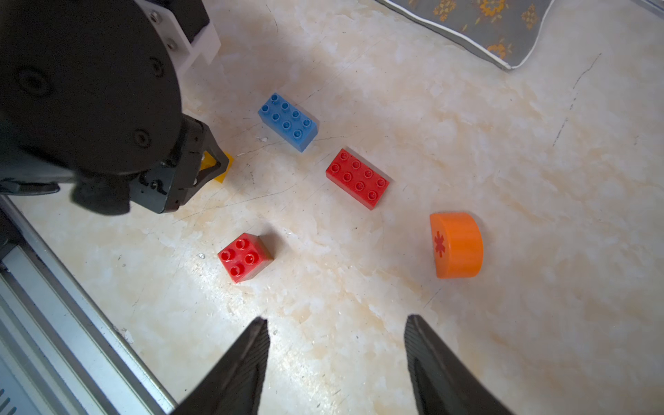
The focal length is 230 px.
The end effector points straight at the blue brick at [287, 122] after shifting 5.5cm left and 4.7cm up.
To be in line with the long red brick at [357, 178], the fingertips should slide 2.3cm right.
The approach depth from the fingertips to the orange dome at [458, 245] is about 12.0cm.
Along the tool axis, the long red brick at [357, 178] sits beyond the tool tip by 17.7cm.
The z-distance from the camera to the blue brick at [287, 122] is 26.4cm.
To line the gripper up with the small red square at [245, 257], it needs to move 8.4cm left.
Moving straight along its axis, the tool tip reaches the level of the small red square at [245, 257] after 10.9cm.
Relative to the jaws, the side-to-side position of the orange dome at [458, 245] is 11.6cm right.
